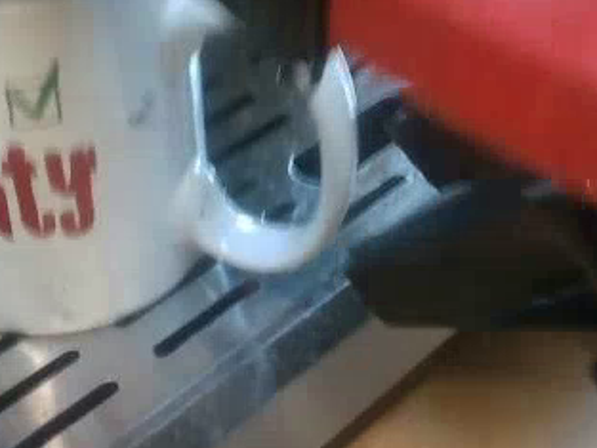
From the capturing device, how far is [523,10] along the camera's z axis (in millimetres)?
140

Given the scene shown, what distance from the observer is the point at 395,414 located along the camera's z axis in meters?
0.339

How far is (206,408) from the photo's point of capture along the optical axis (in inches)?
10.84

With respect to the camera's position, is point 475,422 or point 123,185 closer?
point 123,185

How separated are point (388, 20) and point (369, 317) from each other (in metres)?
0.162

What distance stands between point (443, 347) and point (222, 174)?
8.9cm

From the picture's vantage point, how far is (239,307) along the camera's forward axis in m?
0.296

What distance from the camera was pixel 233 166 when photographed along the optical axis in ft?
1.102

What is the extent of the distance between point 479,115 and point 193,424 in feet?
0.492

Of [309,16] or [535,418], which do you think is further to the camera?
[535,418]

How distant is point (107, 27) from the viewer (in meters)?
0.244

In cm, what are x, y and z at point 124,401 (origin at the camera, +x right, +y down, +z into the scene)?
(-4.1, 4.2, 27.4)

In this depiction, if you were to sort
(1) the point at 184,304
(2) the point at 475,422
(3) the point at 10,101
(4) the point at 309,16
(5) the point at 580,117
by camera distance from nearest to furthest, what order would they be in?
(5) the point at 580,117 < (4) the point at 309,16 < (3) the point at 10,101 < (1) the point at 184,304 < (2) the point at 475,422

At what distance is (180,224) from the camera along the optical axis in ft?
0.952

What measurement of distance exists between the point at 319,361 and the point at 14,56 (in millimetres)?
108

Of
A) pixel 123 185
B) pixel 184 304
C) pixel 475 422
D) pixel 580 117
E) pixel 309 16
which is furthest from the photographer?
pixel 475 422

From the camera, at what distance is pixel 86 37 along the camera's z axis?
242 millimetres

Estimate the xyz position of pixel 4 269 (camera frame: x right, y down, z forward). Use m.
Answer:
(-0.070, 0.011, 0.276)

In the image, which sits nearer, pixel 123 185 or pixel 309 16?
pixel 309 16

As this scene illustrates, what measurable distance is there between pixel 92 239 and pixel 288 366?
0.058 meters

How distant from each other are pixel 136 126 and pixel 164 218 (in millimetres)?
30

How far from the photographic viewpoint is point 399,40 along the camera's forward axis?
14.9cm

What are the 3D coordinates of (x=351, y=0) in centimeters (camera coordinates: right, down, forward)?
(0.7, -2.9, 15.2)
